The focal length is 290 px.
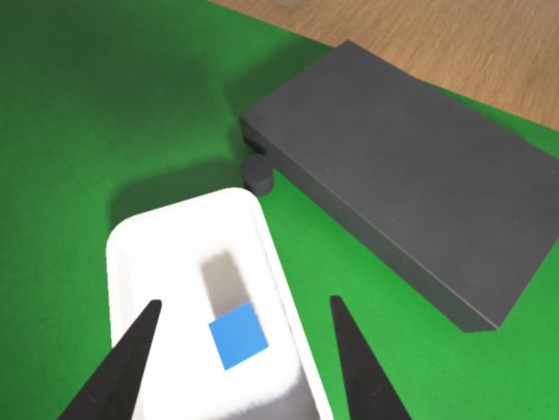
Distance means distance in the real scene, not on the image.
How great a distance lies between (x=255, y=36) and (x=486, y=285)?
0.354 metres

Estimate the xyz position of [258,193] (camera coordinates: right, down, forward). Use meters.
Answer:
(-0.019, -0.014, 0.254)

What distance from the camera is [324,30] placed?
55.47 inches

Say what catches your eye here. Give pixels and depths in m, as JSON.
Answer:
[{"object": "box", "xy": [419, 181], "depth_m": 0.222}, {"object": "cube", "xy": [238, 336], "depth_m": 0.182}, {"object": "cap", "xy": [258, 175], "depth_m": 0.238}, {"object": "tray", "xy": [184, 365], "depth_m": 0.201}]

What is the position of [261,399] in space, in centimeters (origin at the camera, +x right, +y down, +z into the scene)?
(-1.2, 12.3, 19.3)

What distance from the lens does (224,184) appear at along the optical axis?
266 mm

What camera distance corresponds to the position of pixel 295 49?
0.347 meters

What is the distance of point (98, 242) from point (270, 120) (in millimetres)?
180

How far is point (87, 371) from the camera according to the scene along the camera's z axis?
20.2cm

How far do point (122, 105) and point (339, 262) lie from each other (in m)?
0.280

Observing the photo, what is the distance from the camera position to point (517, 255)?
19.7 centimetres

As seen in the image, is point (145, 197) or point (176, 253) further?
point (145, 197)

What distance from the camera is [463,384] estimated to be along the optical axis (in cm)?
19.9

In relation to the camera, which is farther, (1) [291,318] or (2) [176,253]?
(2) [176,253]

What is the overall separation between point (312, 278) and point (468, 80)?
55.99 inches

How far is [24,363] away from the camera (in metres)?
0.205

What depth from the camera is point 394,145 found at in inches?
9.33
